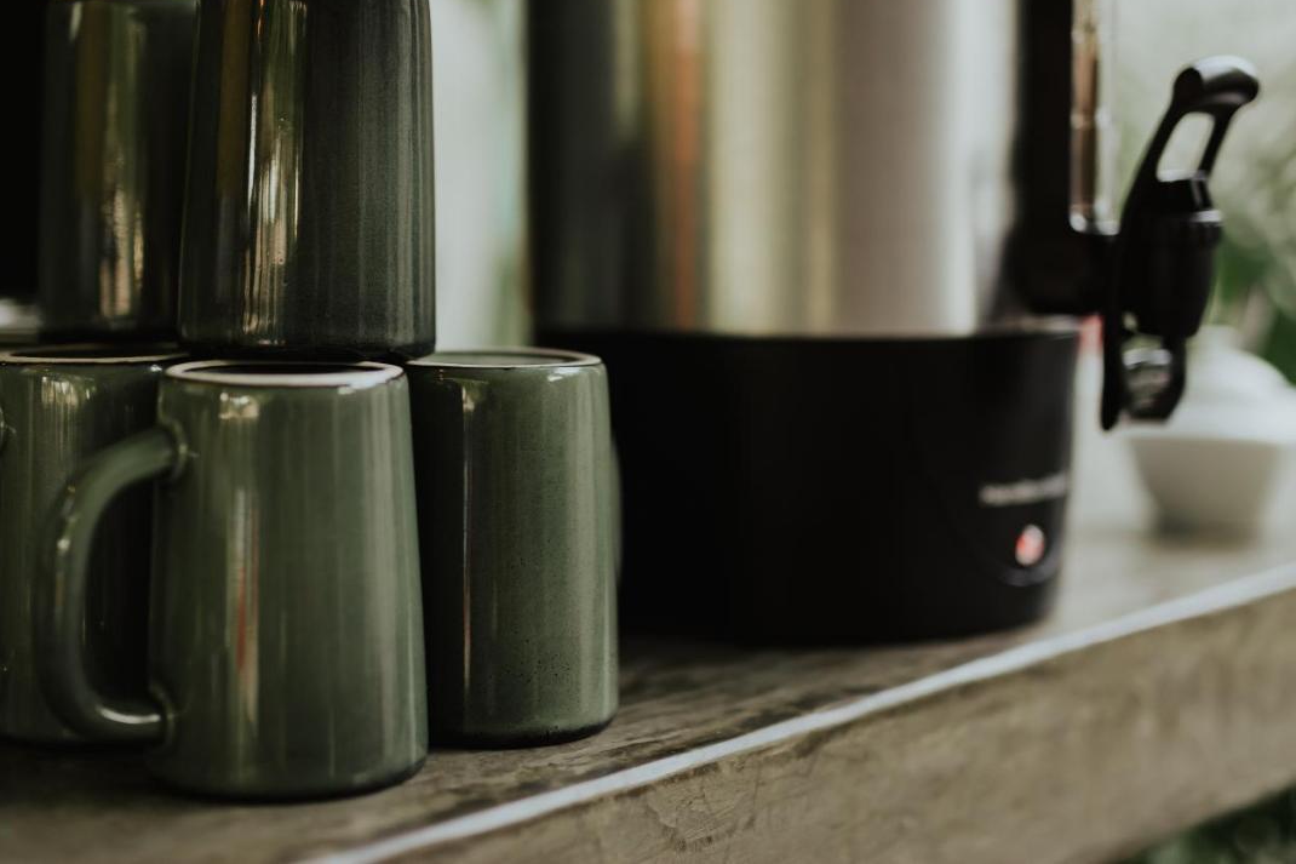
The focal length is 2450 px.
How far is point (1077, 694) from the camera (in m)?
0.848
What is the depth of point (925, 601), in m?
0.853
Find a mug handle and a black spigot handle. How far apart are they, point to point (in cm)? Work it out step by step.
Mug handle: pixel (76, 576), depth ≈ 64.5 cm
Black spigot handle: pixel (1167, 250), depth ≈ 82.9 cm
Offset in the image plane ≈ 34.8 cm
Depth offset = 82.9 - 64.5 = 18.4 cm
Straight-line distance = √(offset in the image plane² + depth offset²) = √(34.8² + 18.4²) = 39.4 cm
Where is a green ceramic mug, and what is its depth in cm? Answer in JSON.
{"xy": [256, 582], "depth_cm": 64.5}
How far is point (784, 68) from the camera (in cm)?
83.7
